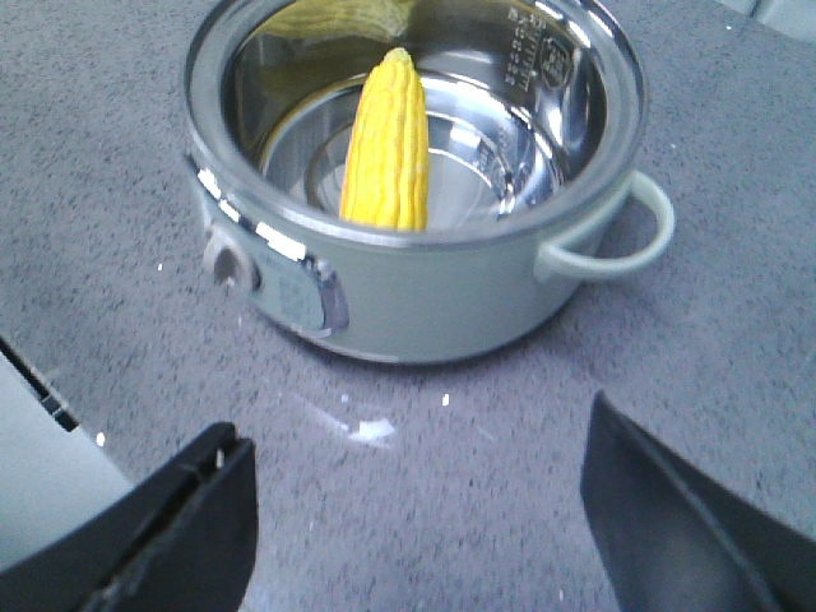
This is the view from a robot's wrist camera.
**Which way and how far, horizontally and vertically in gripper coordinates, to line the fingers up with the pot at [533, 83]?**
It's 7.6cm right and 5.4cm up in the gripper's frame.

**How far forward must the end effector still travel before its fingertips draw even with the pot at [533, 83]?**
32.2cm forward.

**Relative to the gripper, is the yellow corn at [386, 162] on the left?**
Yes

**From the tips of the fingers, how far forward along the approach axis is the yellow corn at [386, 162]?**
25.1cm.

